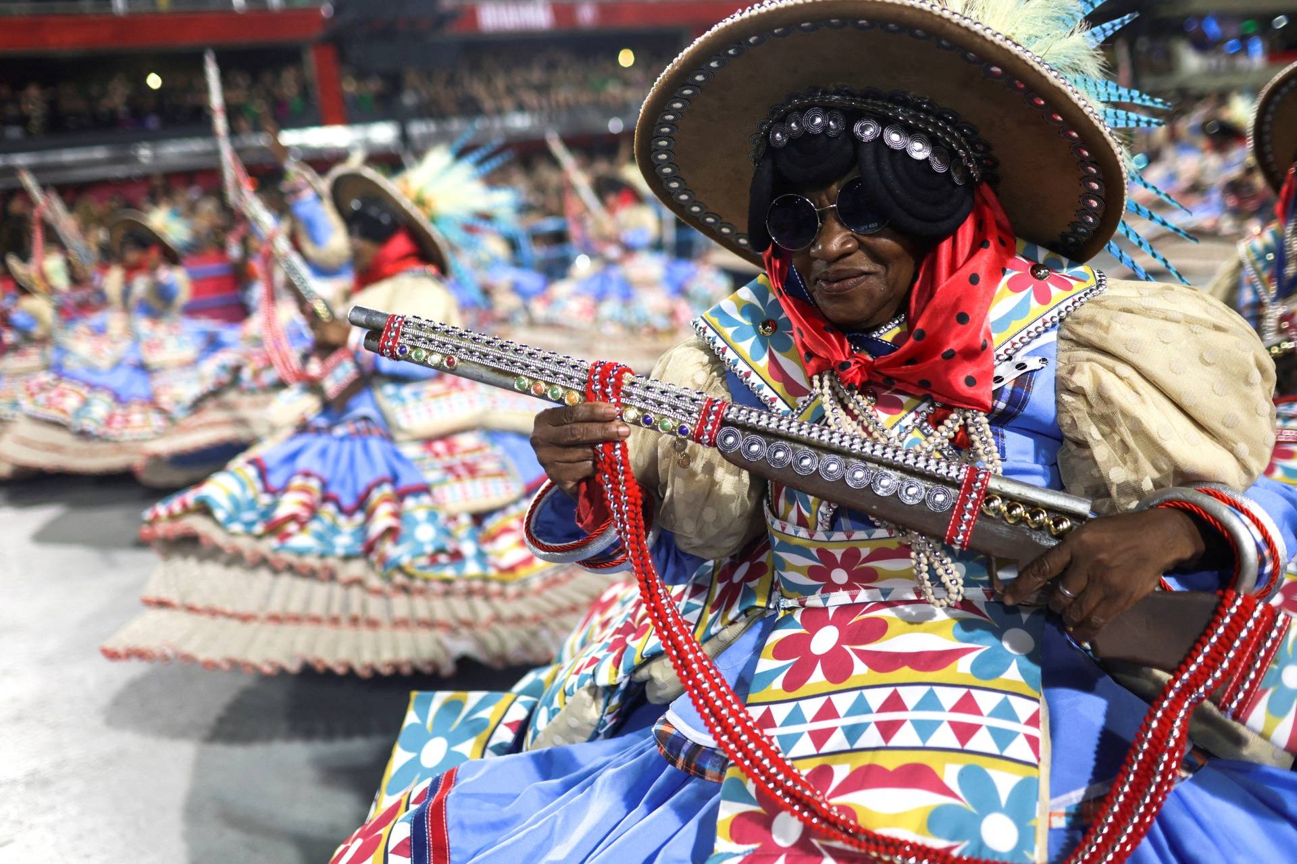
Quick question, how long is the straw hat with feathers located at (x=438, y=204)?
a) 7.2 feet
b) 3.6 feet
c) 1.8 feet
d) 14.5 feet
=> c)
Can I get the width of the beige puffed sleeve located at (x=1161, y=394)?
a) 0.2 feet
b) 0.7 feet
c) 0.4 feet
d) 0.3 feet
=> b)
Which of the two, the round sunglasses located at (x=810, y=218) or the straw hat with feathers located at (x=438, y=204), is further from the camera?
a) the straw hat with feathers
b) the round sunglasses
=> a)
